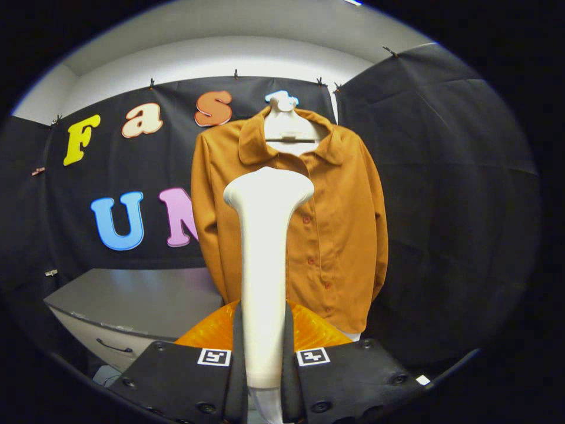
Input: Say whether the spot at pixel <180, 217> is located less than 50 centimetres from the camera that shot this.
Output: No.
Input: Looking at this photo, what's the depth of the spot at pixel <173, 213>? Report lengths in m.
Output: About 0.829 metres.
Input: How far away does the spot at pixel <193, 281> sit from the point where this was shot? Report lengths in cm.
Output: About 41.5 centimetres.
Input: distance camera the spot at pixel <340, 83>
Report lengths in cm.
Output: About 116.0 centimetres.
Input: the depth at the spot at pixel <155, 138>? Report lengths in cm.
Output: About 75.9 centimetres.
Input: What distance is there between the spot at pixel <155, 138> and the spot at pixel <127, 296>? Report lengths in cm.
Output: About 86.1 centimetres.
